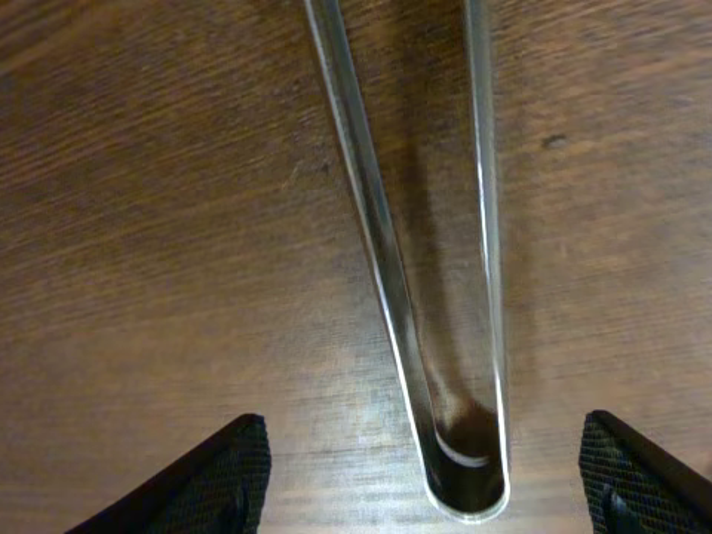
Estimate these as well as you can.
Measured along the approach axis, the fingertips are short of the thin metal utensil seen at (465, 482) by 0.029 metres.
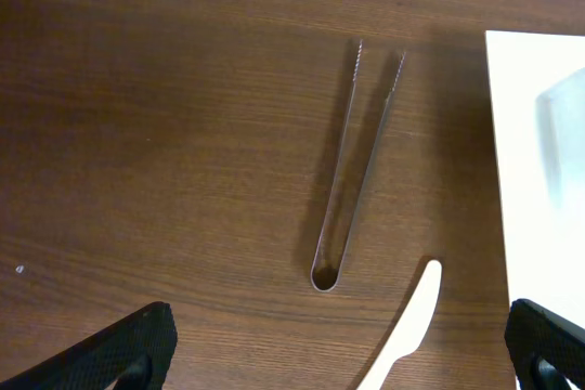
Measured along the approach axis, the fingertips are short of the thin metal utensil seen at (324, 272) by 0.158 metres.
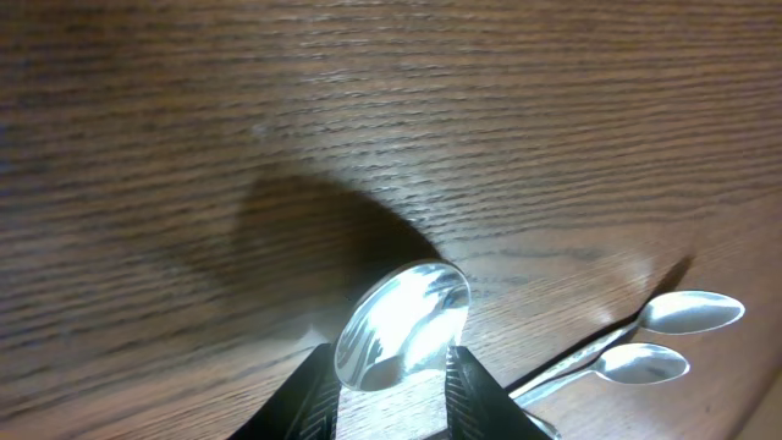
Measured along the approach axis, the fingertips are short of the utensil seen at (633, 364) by 0.070 metres.
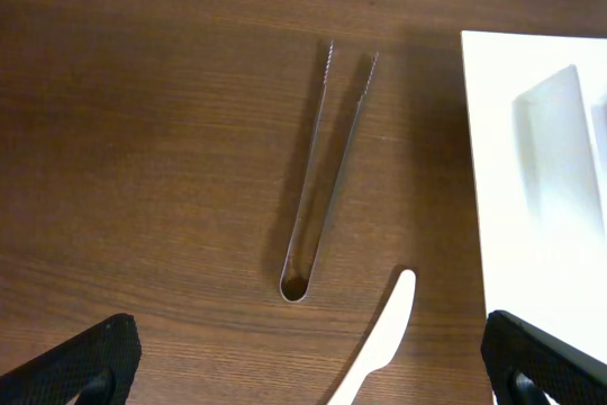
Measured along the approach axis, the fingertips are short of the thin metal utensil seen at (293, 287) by 0.155 metres.
